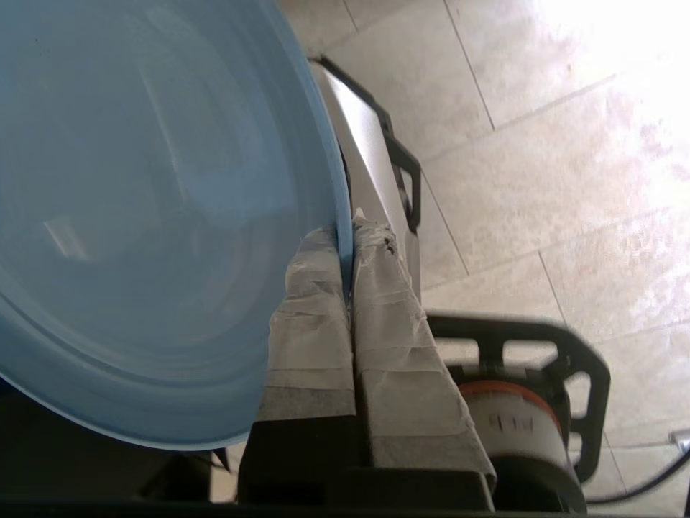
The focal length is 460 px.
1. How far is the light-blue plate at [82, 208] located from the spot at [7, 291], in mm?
53 millimeters
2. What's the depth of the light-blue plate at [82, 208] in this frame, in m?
0.178 meters
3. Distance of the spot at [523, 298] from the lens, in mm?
1250 millimeters
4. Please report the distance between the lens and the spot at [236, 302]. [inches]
6.9 inches
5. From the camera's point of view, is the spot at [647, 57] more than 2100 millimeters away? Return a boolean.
false
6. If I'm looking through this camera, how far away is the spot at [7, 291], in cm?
18.7 centimeters
